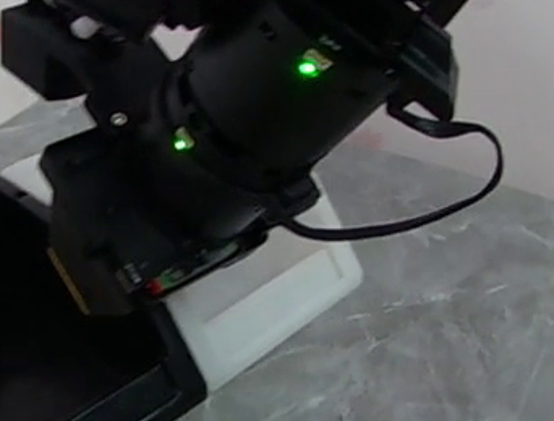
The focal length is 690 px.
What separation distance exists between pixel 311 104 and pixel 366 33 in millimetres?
25

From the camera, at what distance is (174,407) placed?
29.5cm

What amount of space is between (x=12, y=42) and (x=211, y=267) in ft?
0.426

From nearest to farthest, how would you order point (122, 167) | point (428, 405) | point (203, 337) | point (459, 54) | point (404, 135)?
point (122, 167) → point (203, 337) → point (428, 405) → point (459, 54) → point (404, 135)

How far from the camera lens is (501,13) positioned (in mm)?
564

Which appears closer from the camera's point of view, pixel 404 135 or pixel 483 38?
pixel 483 38

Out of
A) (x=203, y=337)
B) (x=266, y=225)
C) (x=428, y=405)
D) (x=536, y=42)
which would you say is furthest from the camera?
(x=536, y=42)

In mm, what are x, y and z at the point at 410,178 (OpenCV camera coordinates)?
(114, -29, 569)

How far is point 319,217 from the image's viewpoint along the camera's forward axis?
0.385 meters

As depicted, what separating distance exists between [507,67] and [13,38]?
0.454 metres

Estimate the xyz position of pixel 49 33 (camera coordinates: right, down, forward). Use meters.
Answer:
(-0.088, -0.075, 0.259)

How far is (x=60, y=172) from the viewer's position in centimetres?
23.2

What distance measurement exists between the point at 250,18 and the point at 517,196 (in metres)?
0.437

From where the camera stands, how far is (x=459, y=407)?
357 millimetres

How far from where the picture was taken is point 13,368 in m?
0.351

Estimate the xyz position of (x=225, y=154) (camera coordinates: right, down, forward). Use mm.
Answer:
(-15, -17, 206)

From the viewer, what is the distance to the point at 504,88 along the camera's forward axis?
1.952 feet

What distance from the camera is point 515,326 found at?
0.416 m

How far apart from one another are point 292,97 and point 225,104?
0.021m

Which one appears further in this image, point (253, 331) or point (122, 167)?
point (253, 331)

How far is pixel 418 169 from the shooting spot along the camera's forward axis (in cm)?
58.5

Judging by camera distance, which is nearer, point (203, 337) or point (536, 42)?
point (203, 337)

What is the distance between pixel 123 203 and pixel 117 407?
0.328 feet
